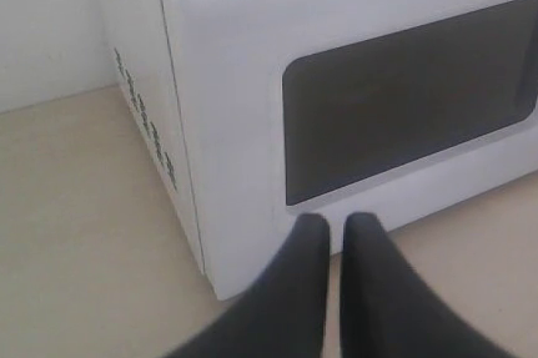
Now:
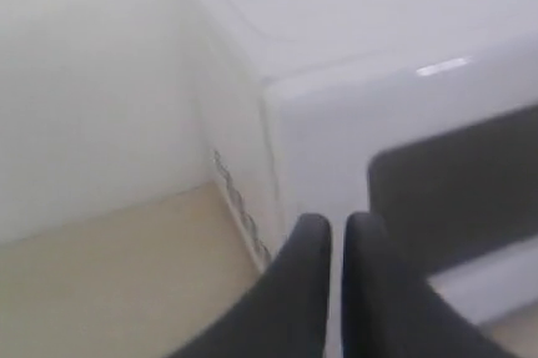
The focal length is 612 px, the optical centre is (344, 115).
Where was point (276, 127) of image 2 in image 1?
[176, 26]
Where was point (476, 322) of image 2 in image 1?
[391, 233]
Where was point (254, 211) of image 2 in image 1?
[157, 117]
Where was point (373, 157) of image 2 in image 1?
[289, 64]
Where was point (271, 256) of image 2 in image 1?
[176, 167]
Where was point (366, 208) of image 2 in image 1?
[280, 121]
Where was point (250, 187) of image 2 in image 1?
[152, 91]
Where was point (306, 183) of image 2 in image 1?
[212, 92]
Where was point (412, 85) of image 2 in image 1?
out of view
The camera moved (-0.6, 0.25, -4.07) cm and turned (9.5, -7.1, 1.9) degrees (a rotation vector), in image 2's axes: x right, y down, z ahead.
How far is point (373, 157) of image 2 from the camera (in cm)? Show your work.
In image 1: (289, 64)
Lens distortion: small
Corrected for the turn = (289, 64) rotated by (-9.5, 7.1, -1.9) degrees = (365, 166)
Parallax in y = 166 - 157 = 9 px, too small to triangulate
Depth by eye ≈ 37.9 cm
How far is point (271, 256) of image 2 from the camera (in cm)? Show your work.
In image 1: (176, 167)
Lens distortion: small
Corrected for the turn = (176, 167) rotated by (-9.5, 7.1, -1.9) degrees = (255, 273)
Parallax in y = 273 - 256 = 17 px
Pixels from centre = 273 - 115 = 158 px
Depth = (focal length · move down - pixels from centre · move ahead) / parallax = (612 · 0.25 - 158 · (-4.07)) / 17 = (153 - (-643.06)) / 17 = 796.06 / 17 = 46.8 cm
